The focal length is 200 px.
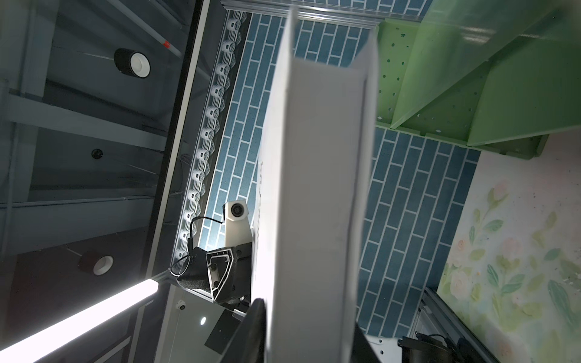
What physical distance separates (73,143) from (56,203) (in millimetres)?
727

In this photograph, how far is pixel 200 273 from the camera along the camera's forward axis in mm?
326

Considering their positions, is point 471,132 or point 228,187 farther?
point 228,187

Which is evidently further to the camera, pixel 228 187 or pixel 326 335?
pixel 228 187

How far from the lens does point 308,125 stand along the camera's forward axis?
0.206 feet

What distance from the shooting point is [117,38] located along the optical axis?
2068mm

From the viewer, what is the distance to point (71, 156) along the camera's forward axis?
199.6 centimetres

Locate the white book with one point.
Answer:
(313, 188)

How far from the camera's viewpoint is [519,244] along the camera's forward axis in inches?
15.16

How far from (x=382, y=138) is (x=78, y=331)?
96.2 cm

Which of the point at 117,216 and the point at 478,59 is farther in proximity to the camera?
the point at 117,216

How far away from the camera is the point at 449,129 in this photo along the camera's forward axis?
1.393ft

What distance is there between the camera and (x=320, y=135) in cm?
6.3

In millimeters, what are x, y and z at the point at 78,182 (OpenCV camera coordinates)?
(-2232, -73, 2107)

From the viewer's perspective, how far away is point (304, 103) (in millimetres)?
62

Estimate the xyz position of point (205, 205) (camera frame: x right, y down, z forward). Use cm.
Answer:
(-35.5, 5.8, 80.6)

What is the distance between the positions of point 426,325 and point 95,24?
3123 millimetres

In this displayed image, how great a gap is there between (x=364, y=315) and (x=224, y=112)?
2.790 ft
